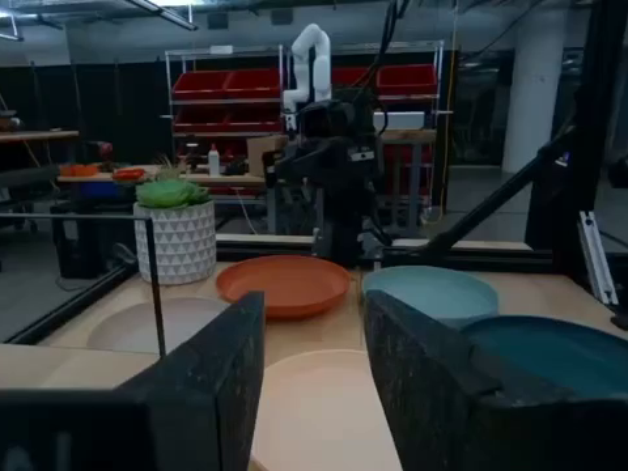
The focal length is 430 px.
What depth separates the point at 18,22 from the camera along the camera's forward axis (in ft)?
14.90

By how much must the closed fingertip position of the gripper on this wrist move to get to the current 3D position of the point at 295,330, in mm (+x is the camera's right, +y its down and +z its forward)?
(-27, 101, 432)

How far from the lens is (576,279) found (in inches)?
28.52

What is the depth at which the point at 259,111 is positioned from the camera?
3.67m

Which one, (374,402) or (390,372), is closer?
(390,372)

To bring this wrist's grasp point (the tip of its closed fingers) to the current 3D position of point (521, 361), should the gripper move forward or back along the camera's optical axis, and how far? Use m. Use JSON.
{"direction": "forward", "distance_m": 0.361}

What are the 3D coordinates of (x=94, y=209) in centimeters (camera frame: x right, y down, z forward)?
(-153.8, -17.9, 285.7)

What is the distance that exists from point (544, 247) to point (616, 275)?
0.11m

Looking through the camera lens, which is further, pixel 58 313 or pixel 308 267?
pixel 308 267

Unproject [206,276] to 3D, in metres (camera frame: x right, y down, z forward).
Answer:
(-0.185, 0.070, 0.710)

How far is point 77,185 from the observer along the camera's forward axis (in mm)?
2940

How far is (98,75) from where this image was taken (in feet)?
14.27

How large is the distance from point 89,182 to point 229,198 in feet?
3.38

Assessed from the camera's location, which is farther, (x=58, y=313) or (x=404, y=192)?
(x=404, y=192)

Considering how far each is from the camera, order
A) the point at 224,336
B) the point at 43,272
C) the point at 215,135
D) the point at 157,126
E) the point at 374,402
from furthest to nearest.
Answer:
the point at 157,126
the point at 215,135
the point at 43,272
the point at 374,402
the point at 224,336

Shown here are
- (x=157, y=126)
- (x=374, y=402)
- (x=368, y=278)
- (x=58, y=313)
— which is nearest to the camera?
(x=374, y=402)

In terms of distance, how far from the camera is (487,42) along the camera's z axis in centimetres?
466.7

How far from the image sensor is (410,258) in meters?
0.77

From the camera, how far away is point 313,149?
0.61m

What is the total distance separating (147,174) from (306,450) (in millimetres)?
2955

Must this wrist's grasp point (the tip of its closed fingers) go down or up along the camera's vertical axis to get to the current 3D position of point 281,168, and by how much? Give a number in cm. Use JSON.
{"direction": "up", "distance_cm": 11.3}

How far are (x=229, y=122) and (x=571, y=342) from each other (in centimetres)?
347.8

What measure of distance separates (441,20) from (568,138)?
4.51 m

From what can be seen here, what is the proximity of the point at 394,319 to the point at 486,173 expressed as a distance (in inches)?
210.78

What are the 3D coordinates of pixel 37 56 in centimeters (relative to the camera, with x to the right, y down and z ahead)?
(-316.2, -204.3, 459.8)

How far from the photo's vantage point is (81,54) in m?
4.65

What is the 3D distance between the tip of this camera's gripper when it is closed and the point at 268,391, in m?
0.34
